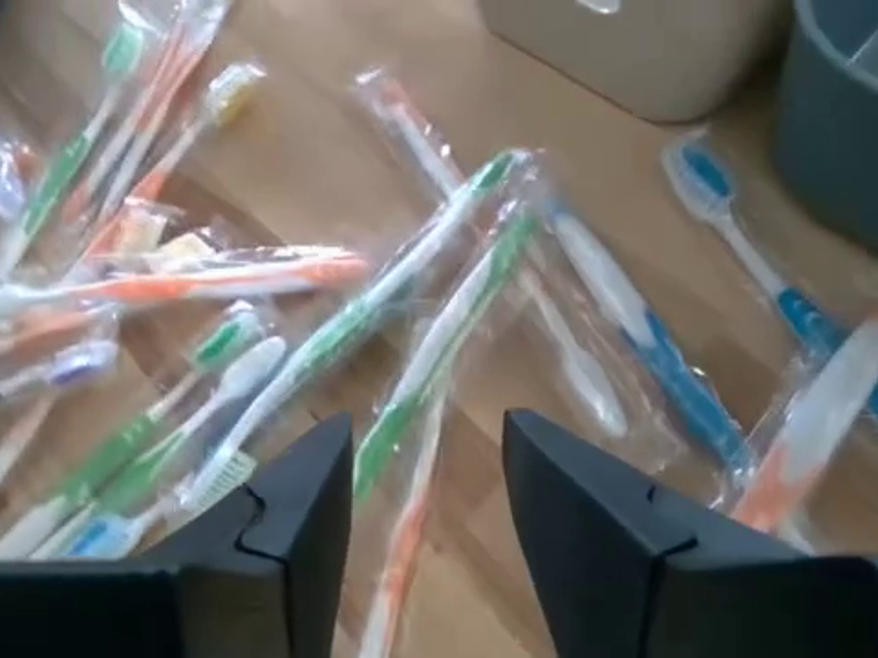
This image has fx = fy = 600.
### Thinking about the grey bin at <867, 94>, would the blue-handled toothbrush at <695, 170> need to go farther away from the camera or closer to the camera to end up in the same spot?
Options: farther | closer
closer

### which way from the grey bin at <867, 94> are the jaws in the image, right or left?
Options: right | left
left

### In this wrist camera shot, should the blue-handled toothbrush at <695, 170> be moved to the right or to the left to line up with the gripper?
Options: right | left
left

